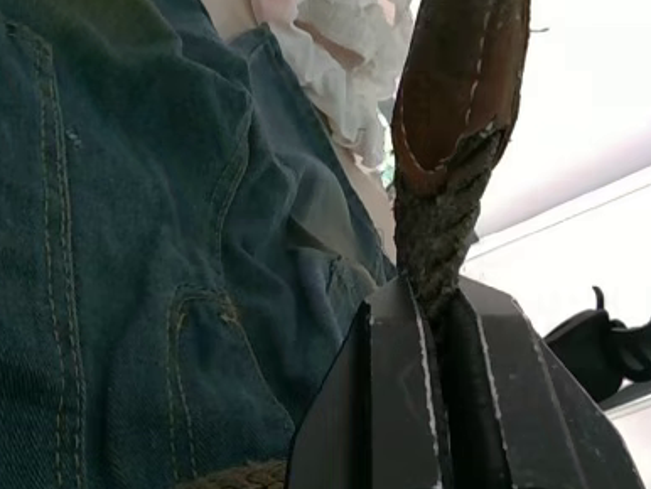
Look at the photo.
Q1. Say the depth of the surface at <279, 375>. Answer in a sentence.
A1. In this image, the depth of the surface at <279, 375> is roughly 26.9 cm.

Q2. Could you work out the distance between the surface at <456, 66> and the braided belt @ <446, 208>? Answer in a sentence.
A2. A string stretched from the surface at <456, 66> to the braided belt @ <446, 208> would measure 1.9 cm.

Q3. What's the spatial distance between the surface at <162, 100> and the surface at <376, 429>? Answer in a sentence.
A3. The surface at <376, 429> lies at a distance from the surface at <162, 100> of about 24.0 cm.

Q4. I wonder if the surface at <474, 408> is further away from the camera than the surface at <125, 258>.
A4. No

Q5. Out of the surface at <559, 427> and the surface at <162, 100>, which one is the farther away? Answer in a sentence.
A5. In this photo, of the surface at <559, 427> and the surface at <162, 100>, the more distant one is the surface at <162, 100>.

